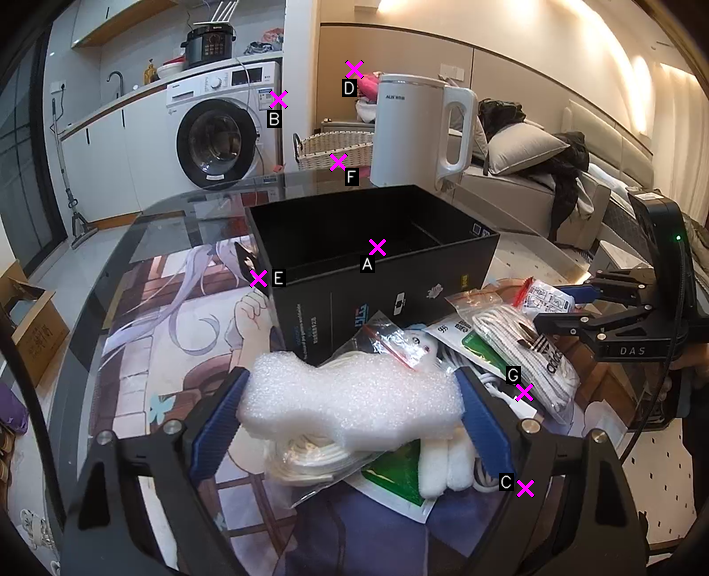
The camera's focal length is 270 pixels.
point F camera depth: 992 mm
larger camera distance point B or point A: Point B
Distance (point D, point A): 1726 mm
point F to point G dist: 1046 mm
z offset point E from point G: 38 mm
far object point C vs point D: Point D
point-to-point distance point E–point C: 181 mm
